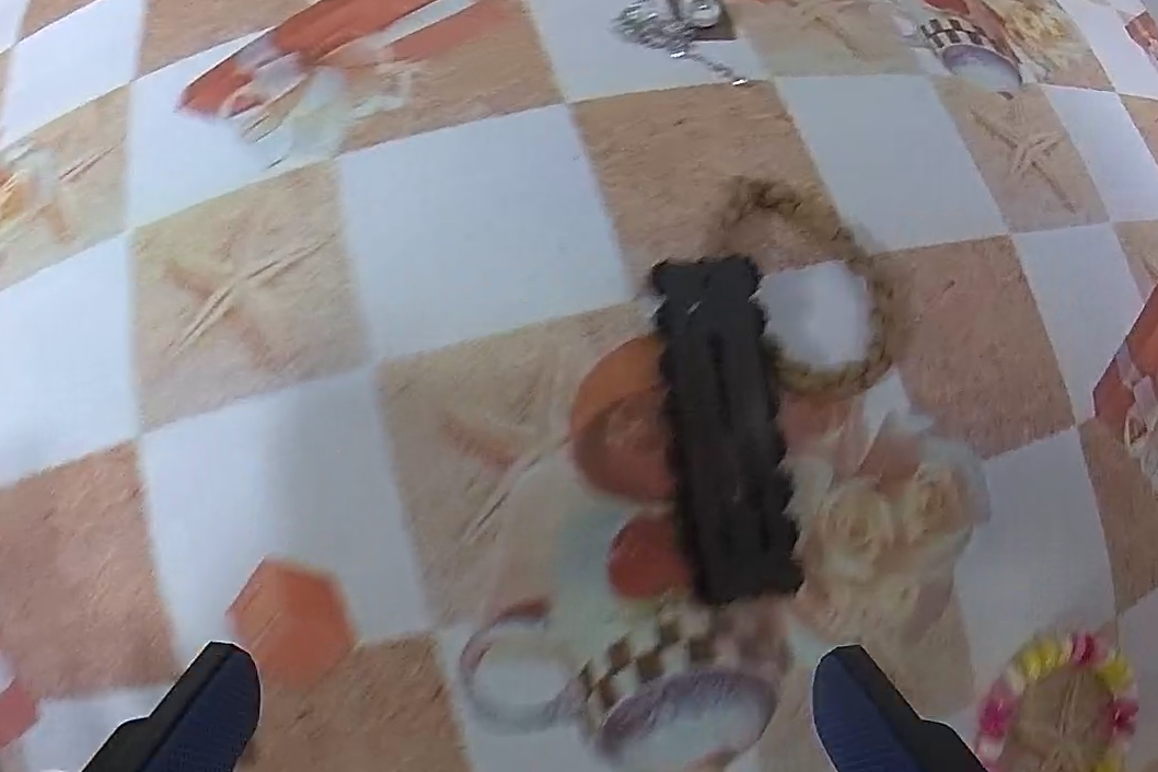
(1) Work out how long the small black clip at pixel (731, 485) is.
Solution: 0.079 m.
